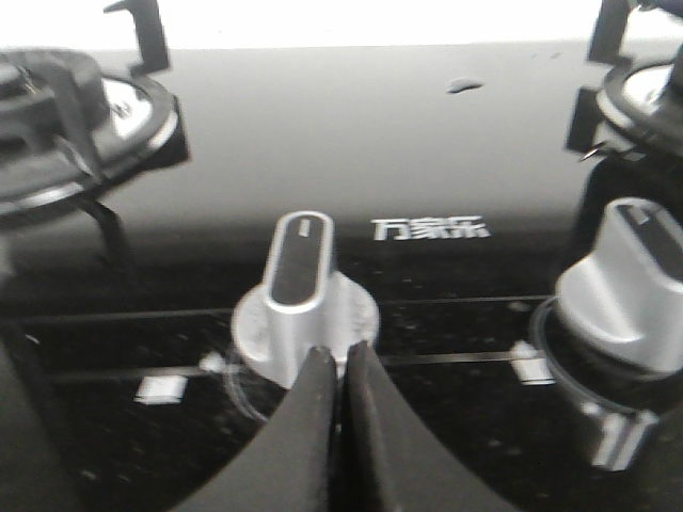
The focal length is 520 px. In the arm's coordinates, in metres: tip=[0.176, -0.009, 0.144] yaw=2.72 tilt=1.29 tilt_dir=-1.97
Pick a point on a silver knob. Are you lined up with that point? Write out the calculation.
Silver knob: at (301, 289)
Where the gripper would land if lowered straight down: (348, 477)
Error right in the image ≈ -0.009 m
Error up in the image ≈ 0.025 m
Image right, in the arm's axes = (cos(yaw), sin(yaw)) = (cos(2.72), sin(2.72)) = (-0.912, 0.409)
Image up, in the arm's axes = (-sin(yaw), cos(yaw)) = (-0.409, -0.912)
Move = error right · image right + error up · image up = -0.009 · (-0.912, 0.409) + 0.025 · (-0.409, -0.912) = (-0.002, -0.026) m
New position = tip + move = (0.176, -0.009) + (-0.002, -0.026) = (0.174, -0.035) m
Length of the move = √((-0.002)² + (-0.026)²) = 0.026 m
Lined up (within 0.02 m)? 0.026 ≥ 0.02, so no
